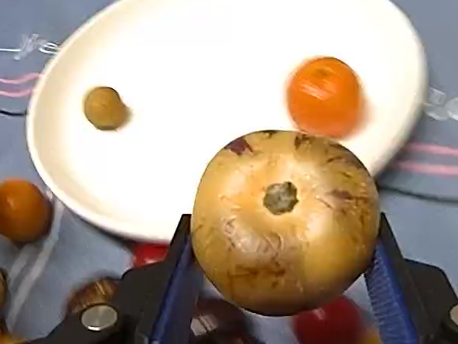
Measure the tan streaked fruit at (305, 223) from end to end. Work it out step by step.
Actual size ≈ 4.3 cm
Edges: (191, 223), (380, 223)
Size in pixels = 380 - 191 = 189 px
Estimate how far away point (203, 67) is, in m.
0.338
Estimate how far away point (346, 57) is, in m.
0.324
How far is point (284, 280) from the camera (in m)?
0.096
